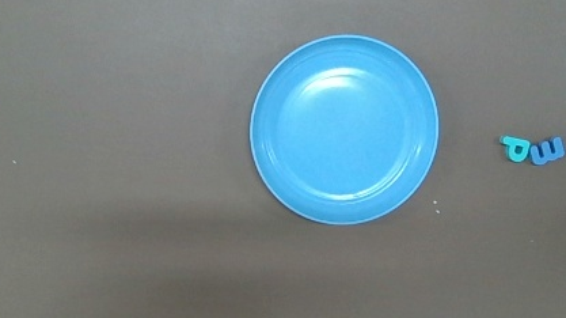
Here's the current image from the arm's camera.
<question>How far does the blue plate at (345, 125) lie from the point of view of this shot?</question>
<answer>56.2 centimeters</answer>
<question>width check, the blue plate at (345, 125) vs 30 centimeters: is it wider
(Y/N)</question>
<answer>N</answer>
